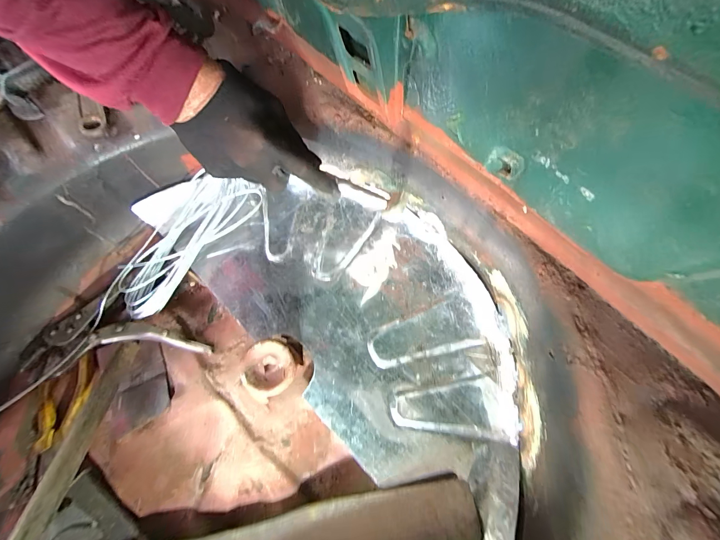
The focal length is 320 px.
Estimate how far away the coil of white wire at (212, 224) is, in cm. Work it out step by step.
Edge pixels: (130, 316), (261, 186)
Actual size ≈ 24.4 cm
Size in pixels = sqrt((261 - 130)^2 + (316 - 186)^2) = 185 px
Distance = focal length * actual size / size in pixels = 320 * 24.4 / 185 = 42.2 cm
